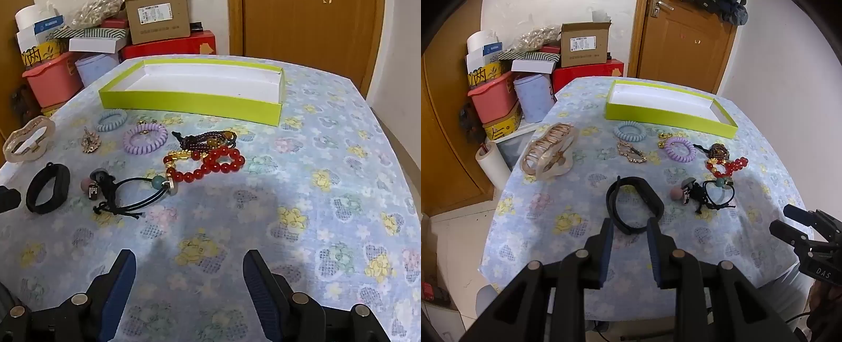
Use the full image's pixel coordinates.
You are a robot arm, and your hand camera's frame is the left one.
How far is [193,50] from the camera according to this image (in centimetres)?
85.7

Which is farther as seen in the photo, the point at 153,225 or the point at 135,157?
the point at 135,157

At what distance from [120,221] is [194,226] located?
6.6 centimetres

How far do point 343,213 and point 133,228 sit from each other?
0.19m

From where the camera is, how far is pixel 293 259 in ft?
0.51

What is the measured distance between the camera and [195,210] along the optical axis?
190mm

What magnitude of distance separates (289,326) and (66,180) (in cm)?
23.9

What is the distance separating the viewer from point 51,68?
0.68m

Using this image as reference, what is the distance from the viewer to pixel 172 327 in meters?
0.12

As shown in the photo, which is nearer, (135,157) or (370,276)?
(370,276)

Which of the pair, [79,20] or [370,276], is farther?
[79,20]

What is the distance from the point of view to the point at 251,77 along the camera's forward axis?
38.1 cm

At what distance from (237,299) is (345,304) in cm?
8.6

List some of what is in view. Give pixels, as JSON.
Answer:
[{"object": "red bead bracelet", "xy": [207, 165]}]

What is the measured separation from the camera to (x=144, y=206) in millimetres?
191

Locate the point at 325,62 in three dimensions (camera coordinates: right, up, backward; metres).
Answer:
(0.647, 0.619, -1.029)

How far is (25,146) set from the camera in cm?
28.2

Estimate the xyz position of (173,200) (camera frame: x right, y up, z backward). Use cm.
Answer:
(-3.3, -2.6, -19.7)
